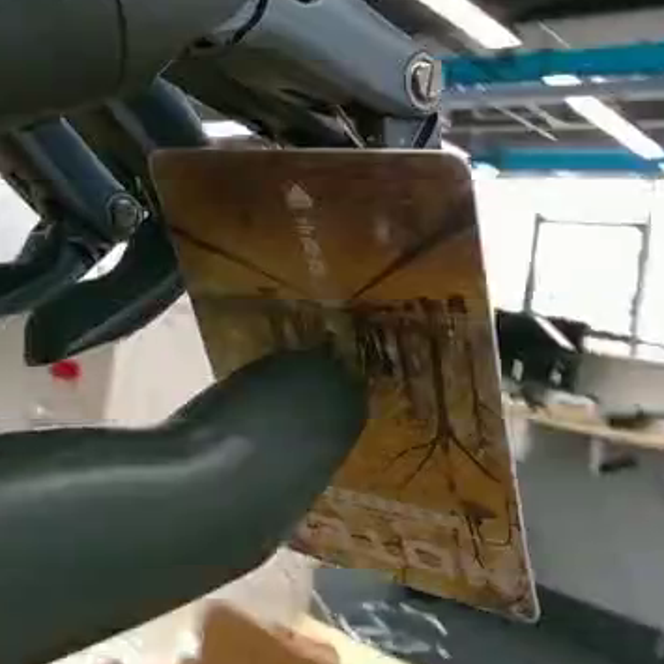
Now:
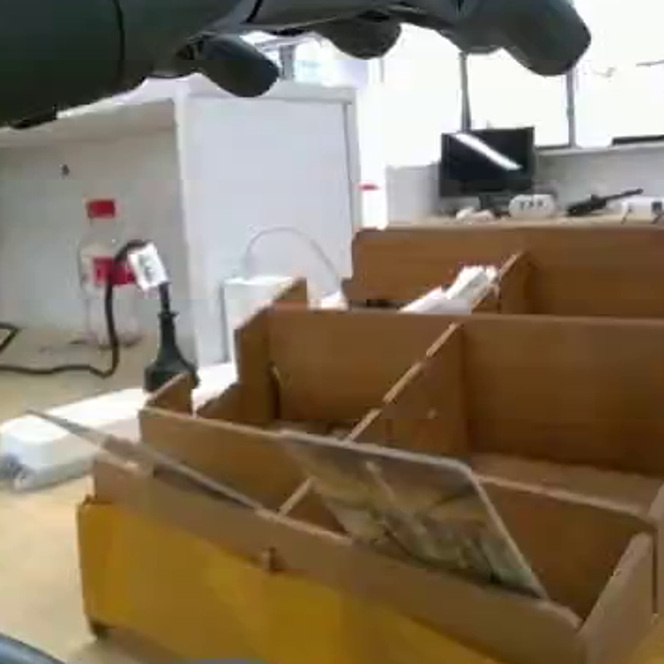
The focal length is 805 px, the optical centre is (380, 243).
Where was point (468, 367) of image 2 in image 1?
out of view
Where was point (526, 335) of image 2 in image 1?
out of view
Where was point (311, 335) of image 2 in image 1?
out of view
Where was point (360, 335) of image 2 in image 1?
out of view
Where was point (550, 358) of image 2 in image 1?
out of view
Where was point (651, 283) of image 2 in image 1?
out of view
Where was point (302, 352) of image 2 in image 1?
out of view
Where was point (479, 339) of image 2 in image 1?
out of view
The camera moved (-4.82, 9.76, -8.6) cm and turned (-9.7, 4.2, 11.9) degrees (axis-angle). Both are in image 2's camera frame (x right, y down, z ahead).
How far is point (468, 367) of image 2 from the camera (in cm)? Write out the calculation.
Match in image 1: out of view, so can't triangulate
Depth by eye ≈ 30.2 cm
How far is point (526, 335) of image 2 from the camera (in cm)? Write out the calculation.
Match in image 1: out of view, so can't triangulate
Depth by eye ≈ 28.9 cm
